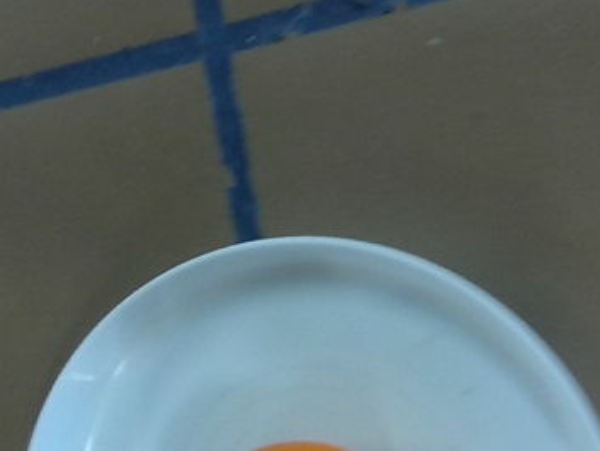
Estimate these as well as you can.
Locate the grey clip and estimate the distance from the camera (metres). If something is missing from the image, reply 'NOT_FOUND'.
NOT_FOUND
how far away is the spot at (366, 385) from the camera in this shot
Tell me briefly.
Estimated at 0.250 meters.
Camera distance of the spot at (0, 245)? Tell me briefly.
0.285 meters from the camera.
